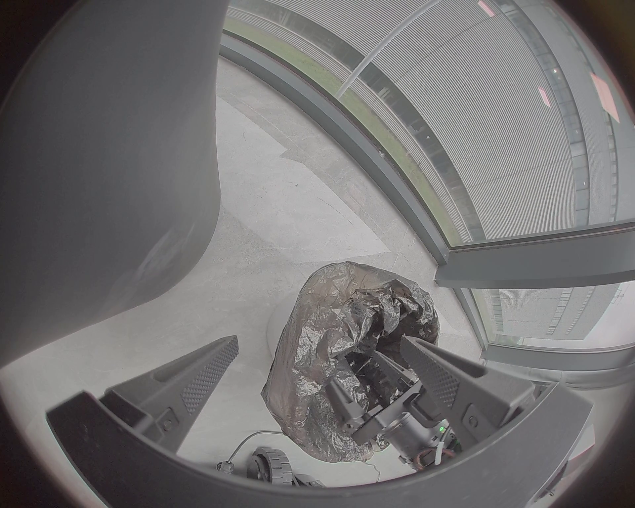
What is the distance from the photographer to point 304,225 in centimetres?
37.1

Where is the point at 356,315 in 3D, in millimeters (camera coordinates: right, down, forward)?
(31, 47, 131)

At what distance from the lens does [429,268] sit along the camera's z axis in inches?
21.97

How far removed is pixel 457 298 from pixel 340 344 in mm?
856

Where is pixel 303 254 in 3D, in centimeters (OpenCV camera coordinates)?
(-3.1, -0.3, 36.8)

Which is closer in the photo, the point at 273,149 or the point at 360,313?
the point at 360,313

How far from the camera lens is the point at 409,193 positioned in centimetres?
46.9

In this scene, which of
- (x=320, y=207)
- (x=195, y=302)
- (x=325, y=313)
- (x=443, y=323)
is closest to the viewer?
(x=325, y=313)

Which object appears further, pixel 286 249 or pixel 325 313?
pixel 286 249

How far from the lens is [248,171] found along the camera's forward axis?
1.063ft

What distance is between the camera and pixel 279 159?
0.350 meters

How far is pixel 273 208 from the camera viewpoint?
34.5 centimetres

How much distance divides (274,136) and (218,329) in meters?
0.435

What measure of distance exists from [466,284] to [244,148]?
75.4cm

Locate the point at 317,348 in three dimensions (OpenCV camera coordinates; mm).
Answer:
(0, 64, 112)

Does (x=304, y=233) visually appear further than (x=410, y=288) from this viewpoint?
Yes

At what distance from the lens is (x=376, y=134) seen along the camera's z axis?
0.430m

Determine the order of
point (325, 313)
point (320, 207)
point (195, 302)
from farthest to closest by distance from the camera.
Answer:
point (320, 207)
point (195, 302)
point (325, 313)

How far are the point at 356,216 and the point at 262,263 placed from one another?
257mm

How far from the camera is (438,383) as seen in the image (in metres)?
0.055

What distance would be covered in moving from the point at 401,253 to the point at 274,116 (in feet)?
1.694

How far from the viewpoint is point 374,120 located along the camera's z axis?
40.9 cm

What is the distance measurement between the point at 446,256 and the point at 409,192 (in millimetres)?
292
